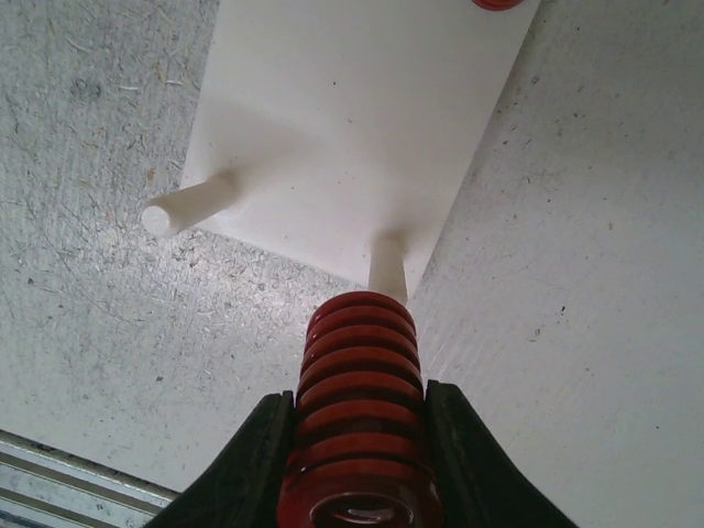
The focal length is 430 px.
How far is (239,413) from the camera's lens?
24.8 cm

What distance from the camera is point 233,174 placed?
0.640ft

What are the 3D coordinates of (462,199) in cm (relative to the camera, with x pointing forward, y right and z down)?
(20.2, 5.4, -3.0)

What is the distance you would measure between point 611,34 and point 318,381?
186mm

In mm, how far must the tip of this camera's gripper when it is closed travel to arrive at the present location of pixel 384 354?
14

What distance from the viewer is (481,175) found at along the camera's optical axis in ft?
0.650

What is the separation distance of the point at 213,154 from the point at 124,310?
105mm

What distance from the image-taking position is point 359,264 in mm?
210

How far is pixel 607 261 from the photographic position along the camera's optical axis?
8.11 inches

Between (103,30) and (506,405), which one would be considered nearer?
(103,30)

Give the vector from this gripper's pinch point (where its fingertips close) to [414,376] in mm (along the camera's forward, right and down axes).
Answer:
(2, 14, -7)

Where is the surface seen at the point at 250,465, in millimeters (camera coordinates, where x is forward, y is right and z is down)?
(62, -14, 30)

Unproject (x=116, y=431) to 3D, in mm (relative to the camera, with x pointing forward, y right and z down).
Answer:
(263, -145, 105)

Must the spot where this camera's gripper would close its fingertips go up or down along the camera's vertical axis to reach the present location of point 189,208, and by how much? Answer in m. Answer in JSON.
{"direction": "up", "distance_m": 0.052}

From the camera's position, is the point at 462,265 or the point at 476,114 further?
the point at 462,265

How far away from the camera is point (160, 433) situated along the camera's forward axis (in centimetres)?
26.0

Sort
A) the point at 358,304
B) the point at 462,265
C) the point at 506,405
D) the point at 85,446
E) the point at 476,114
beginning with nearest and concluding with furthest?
the point at 358,304, the point at 476,114, the point at 462,265, the point at 506,405, the point at 85,446

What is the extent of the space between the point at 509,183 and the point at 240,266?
0.139 m

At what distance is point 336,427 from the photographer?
0.084 metres

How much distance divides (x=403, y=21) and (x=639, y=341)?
19.5 cm

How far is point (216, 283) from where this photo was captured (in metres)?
0.226

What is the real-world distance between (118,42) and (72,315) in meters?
0.147

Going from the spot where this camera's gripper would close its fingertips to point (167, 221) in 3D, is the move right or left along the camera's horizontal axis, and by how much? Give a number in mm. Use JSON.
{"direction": "left", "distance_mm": 59}

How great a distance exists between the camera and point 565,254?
0.677 ft

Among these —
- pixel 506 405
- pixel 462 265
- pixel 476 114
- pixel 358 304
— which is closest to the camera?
pixel 358 304

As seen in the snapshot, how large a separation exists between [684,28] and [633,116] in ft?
0.119

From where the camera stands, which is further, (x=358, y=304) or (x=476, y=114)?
(x=476, y=114)
